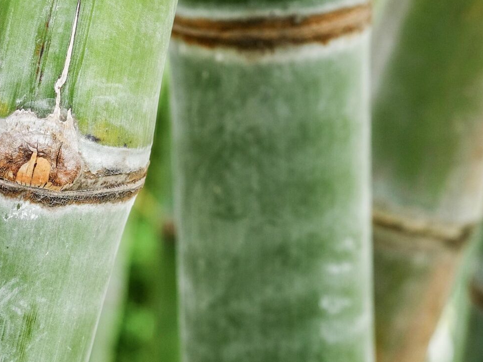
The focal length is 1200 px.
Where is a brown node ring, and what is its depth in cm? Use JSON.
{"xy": [273, 29], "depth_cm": 56.3}
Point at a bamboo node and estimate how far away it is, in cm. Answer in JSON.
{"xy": [37, 159], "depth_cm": 43.3}
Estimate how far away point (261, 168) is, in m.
0.59
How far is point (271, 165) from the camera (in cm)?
58.7
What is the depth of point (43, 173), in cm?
43.4
